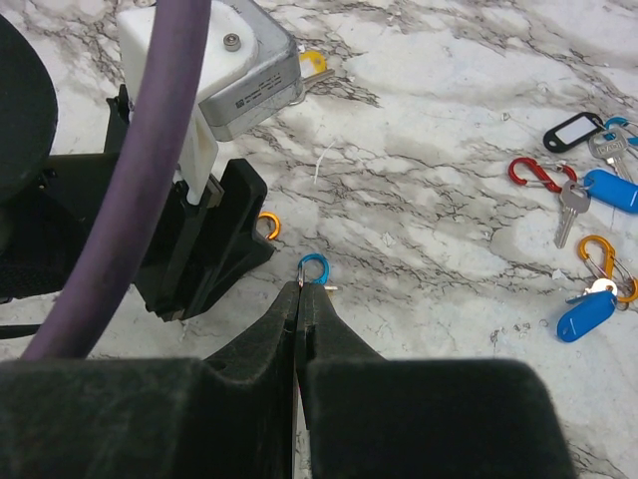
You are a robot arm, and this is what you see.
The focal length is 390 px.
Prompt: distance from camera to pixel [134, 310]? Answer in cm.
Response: roughly 28 cm

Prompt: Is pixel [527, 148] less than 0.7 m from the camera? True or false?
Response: true

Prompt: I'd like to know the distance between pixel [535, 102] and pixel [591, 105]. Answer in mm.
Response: roughly 45 mm

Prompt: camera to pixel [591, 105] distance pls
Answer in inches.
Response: roughly 13 in

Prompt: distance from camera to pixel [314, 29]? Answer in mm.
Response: roughly 355 mm

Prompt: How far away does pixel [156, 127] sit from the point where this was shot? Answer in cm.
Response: roughly 7 cm

